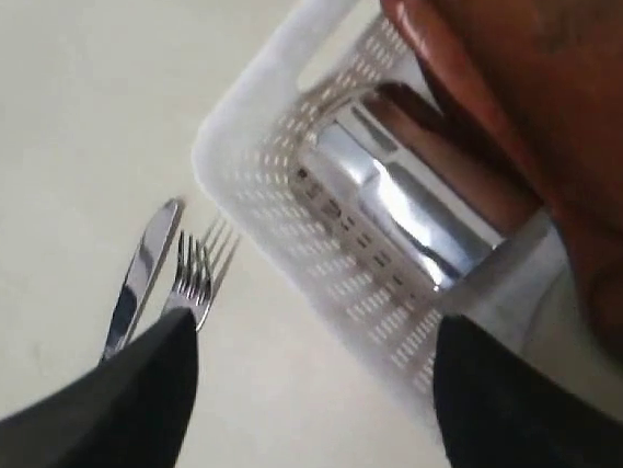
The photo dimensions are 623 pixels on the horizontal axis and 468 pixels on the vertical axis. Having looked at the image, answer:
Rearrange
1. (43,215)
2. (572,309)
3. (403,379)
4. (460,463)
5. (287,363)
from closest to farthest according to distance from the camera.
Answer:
(460,463) < (403,379) < (572,309) < (287,363) < (43,215)

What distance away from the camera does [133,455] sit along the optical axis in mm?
83

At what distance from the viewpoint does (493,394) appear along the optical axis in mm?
90

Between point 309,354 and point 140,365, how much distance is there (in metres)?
0.187

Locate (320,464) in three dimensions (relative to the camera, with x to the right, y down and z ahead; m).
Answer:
(0.004, 0.113, 0.271)

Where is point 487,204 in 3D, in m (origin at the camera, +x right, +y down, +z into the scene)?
(0.060, -0.010, 0.184)

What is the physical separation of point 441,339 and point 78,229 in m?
0.265

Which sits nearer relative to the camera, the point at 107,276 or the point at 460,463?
the point at 460,463

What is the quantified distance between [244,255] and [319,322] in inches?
2.05

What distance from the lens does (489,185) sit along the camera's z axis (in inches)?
7.38

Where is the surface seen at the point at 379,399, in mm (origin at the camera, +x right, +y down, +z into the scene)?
(32, 77, 258)

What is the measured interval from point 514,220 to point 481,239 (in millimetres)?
14

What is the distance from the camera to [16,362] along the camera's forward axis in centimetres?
34.6

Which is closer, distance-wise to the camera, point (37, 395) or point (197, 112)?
point (197, 112)

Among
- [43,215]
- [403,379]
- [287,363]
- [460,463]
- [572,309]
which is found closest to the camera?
[460,463]

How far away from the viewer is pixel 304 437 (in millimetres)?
273

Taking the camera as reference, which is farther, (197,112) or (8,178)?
(8,178)

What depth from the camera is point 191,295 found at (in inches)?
11.55

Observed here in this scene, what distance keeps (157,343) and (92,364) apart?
10.01 inches

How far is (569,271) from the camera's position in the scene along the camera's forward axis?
0.720 feet

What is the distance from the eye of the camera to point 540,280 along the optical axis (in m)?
0.225

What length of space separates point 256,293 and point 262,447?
7.9 cm

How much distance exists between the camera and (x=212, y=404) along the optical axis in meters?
0.293
